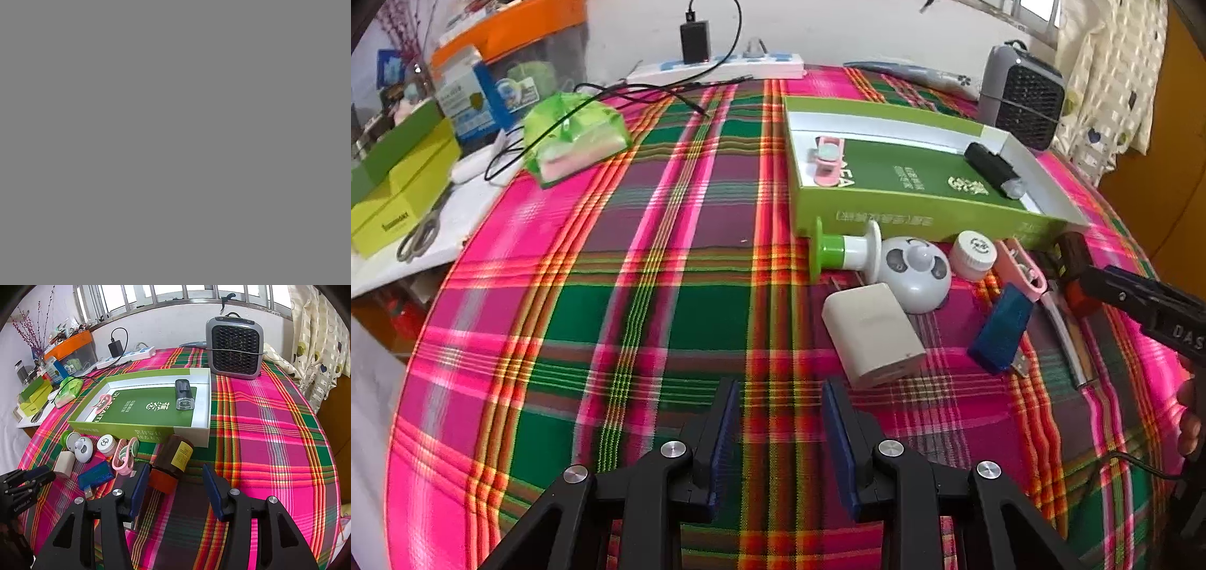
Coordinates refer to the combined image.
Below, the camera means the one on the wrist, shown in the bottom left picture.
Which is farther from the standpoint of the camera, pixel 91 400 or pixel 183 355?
pixel 183 355

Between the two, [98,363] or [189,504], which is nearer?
[189,504]

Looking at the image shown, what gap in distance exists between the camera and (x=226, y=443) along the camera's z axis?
15.6 centimetres

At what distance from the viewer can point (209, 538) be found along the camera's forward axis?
92 mm

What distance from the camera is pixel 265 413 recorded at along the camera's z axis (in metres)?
0.176

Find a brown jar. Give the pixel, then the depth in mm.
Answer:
(175,458), 120 mm

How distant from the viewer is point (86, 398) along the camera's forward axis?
22.9 cm

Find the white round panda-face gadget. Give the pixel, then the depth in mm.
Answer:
[83, 449], 162 mm

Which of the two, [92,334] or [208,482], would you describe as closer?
[208,482]

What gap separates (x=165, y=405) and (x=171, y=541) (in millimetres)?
190

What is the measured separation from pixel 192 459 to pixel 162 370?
179 mm

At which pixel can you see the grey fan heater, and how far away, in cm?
(235, 347), 19.7 cm

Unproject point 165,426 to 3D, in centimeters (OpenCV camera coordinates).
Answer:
(-1.0, -0.6, 14.2)

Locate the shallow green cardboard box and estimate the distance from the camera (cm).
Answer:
(140,408), 22.4 cm

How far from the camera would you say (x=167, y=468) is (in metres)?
0.116

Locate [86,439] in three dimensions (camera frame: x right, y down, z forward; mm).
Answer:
(-130, 11, 170)

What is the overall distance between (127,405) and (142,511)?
18.4cm

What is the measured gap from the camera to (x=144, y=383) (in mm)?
269

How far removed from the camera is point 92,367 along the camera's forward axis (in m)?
0.552

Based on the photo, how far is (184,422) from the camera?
188 millimetres

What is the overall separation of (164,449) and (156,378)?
181 millimetres
